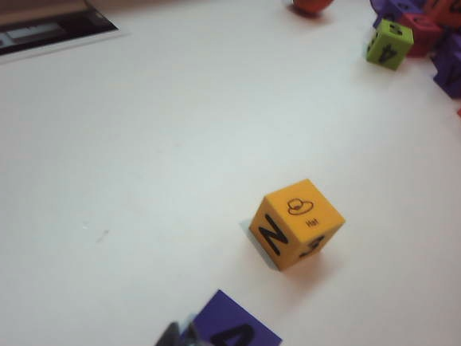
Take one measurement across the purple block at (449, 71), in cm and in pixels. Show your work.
True span ~ 6.2 cm
Endpoints: (449, 56), (449, 96)
Apparent span = 96 - 56 = 40 px
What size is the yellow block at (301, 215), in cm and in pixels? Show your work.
True span ~ 6.9 cm
Endpoints: (262, 246), (325, 198)
Apparent span = sqrt((325 - 262)**2 + (246 - 198)**2) = 79 px
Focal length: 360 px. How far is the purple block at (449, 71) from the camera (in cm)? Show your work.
Distance = focal length * true span / apparent span = 360 * 6.2 / 40 = 55.8 cm
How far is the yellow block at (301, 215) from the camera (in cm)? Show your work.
Distance = focal length * true span / apparent span = 360 * 6.9 / 79 = 31.4 cm
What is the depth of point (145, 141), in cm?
37.7
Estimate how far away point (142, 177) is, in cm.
34.6
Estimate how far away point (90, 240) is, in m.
0.29
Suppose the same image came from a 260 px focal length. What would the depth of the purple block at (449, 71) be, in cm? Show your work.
Distance = focal length * true span / apparent span = 260 * 6.2 / 40 = 40.3 cm
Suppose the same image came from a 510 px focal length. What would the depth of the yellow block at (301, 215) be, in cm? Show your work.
Distance = focal length * true span / apparent span = 510 * 6.9 / 79 = 44.5 cm
